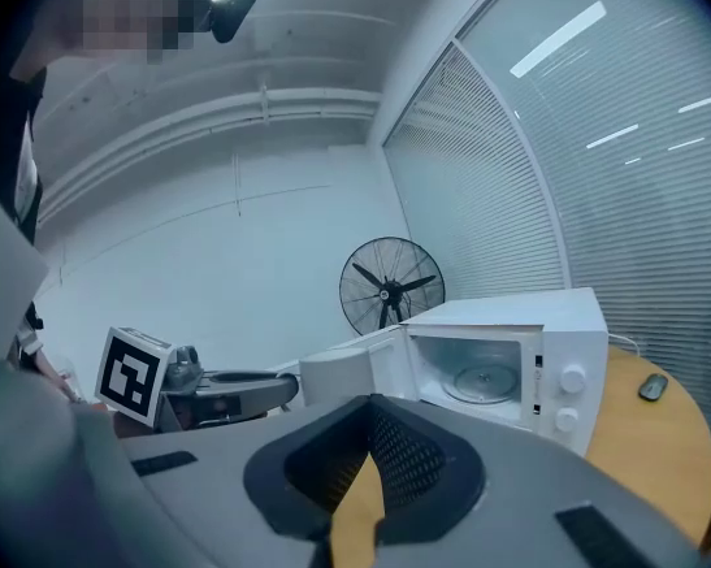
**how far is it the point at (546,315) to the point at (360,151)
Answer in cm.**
Somewhere around 220.3 cm.

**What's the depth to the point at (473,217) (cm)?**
Somewhere near 97.7 cm.

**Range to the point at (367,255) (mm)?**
It's about 1399 mm away.

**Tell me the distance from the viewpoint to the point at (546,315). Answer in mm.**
It's roughly 249 mm from the lens.

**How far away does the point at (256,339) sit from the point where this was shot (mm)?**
I'd say 1462 mm.

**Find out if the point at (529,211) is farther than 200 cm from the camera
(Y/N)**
N

